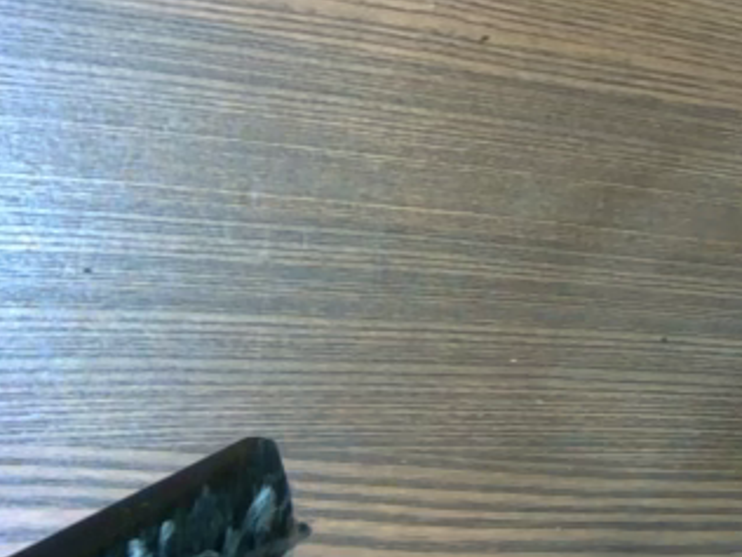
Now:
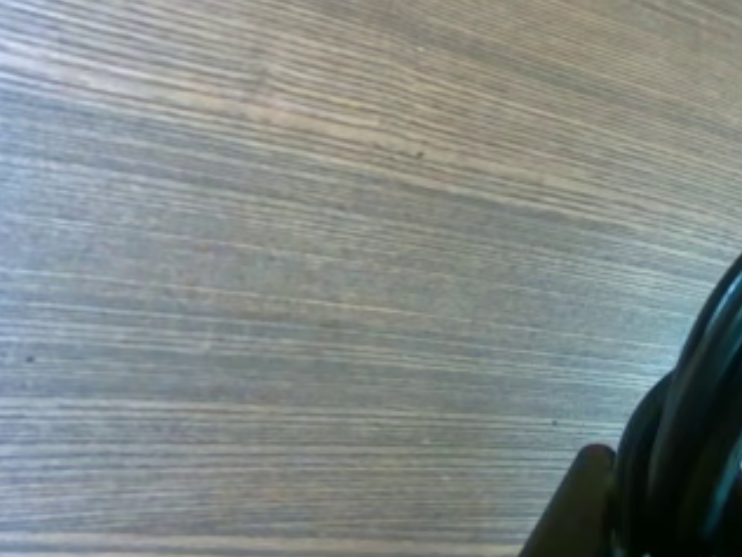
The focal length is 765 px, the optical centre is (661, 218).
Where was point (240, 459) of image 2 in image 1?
[308, 377]
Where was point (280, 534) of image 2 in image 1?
[357, 460]
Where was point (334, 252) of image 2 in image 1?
[395, 150]
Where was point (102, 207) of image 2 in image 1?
[147, 111]
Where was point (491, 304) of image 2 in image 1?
[579, 204]
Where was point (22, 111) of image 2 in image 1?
[63, 16]
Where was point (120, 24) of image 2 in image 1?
out of view
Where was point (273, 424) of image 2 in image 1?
[341, 339]
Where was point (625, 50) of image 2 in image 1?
out of view
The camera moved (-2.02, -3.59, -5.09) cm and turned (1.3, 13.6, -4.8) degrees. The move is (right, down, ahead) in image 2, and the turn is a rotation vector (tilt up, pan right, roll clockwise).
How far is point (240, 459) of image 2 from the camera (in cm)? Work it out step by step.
Match in image 1: (308, 377)
Lens distortion: small
Corrected for the turn = (308, 377) rotated by (-1.3, -13.6, 4.8) degrees = (37, 379)
Disparity in x = 37 - 240 = -203 px
Pixels from centre = 37 - 661 = -624 px
Depth = (focal length * move right - pixels from centre * move ahead) / disparity = (765 * (-2.02) - (-624) * (-5.09)) / (-203) = (-1545.3 - 3176.16) / (-203) = -4721.46 / (-203) = 23.3 cm
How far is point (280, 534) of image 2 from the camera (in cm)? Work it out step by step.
Match in image 1: (357, 460)
Lens distortion: small
Corrected for the turn = (357, 460) rotated by (-1.3, -13.6, 4.8) degrees = (92, 477)
Disparity in x = 92 - 280 = -188 px
Pixels from centre = 92 - 661 = -569 px
Depth = (focal length * move right - pixels from centre * move ahead) / disparity = (765 * (-2.02) - (-569) * (-5.09)) / (-188) = (-1545.3 - 2896.21) / (-188) = -4441.51 / (-188) = 23.6 cm
